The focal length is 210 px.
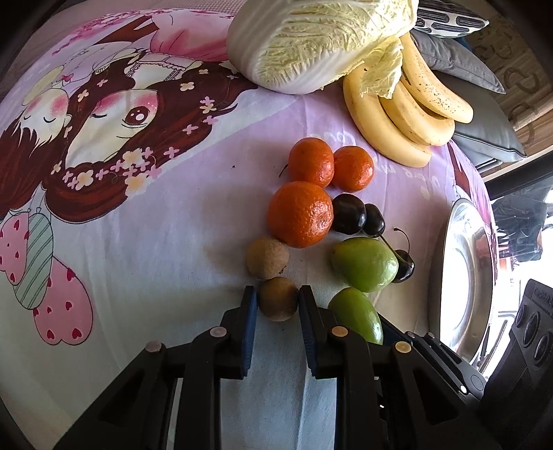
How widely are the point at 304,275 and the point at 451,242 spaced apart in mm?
231

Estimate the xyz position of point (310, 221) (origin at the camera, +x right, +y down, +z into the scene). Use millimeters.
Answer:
(19, -9, 116)

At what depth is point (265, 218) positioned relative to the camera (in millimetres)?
138

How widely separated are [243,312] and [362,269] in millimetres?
81

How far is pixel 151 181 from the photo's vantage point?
0.387 ft

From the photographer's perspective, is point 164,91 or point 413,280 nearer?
point 164,91

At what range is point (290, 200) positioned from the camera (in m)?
0.114

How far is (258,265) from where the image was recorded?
0.383 ft

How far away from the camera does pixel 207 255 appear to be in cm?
12.2

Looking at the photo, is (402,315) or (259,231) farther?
(402,315)

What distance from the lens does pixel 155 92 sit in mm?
126

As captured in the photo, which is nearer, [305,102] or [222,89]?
[222,89]

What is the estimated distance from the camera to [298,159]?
0.129 m

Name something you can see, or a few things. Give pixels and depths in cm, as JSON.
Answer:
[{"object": "printed cloth", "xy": [145, 263], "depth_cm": 10.9}, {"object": "large tangerine", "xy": [300, 214], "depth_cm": 11.3}]

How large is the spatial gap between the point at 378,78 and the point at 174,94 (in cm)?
16.0

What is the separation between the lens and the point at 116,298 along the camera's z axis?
0.098 m

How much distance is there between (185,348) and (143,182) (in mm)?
104

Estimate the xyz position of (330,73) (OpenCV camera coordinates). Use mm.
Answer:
(43, -128, 126)
